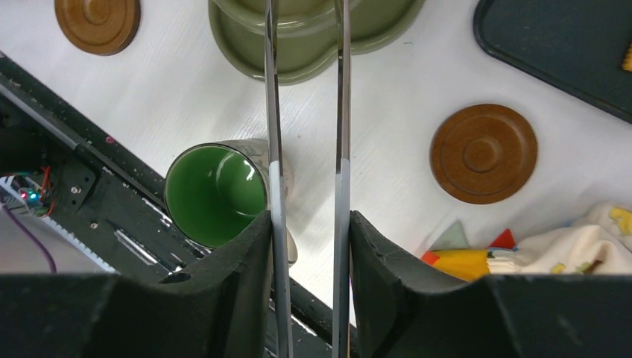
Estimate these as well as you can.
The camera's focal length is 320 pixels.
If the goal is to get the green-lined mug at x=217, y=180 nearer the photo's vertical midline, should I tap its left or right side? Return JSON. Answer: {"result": "left"}
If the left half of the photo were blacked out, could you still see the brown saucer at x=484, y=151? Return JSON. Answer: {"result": "yes"}
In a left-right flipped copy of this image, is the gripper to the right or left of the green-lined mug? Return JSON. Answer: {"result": "left"}
